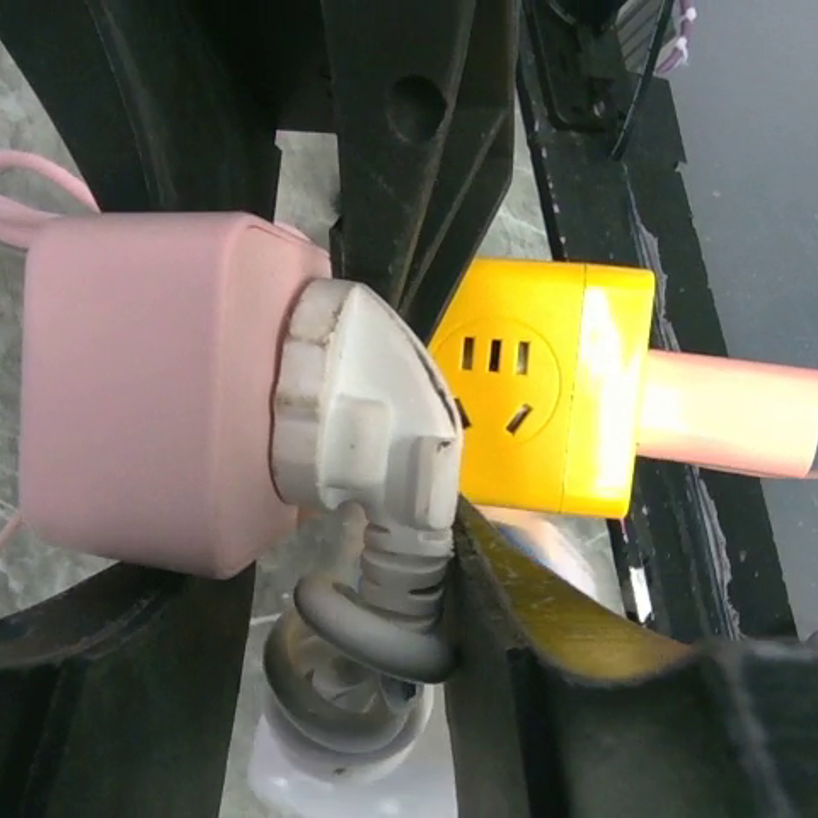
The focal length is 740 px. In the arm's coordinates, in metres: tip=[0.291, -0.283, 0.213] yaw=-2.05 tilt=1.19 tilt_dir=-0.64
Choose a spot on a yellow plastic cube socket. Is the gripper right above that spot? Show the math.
Yellow plastic cube socket: pixel (539, 341)
Where the gripper would land: (344, 499)
Offset right in the picture ≈ 0.043 m
Offset up in the picture ≈ 0.038 m
Picture right, in the arm's axes = (cos(yaw), sin(yaw)) = (cos(-2.05), sin(-2.05)) = (-0.461, -0.887)
Picture up, in the arm's axes = (-sin(yaw), cos(yaw)) = (0.887, -0.461)
Move = offset right × picture right + offset up × picture up = 0.043 × (-0.461, -0.887) + 0.038 × (0.887, -0.461) = (0.014, -0.056) m
New position = tip + move = (0.291, -0.283) + (0.014, -0.056) = (0.305, -0.339) m
Length of the move = √(0.014² + (-0.056)²) = 0.058 m
Lined up (within 0.02 m)? 0.058 ≥ 0.02, so no
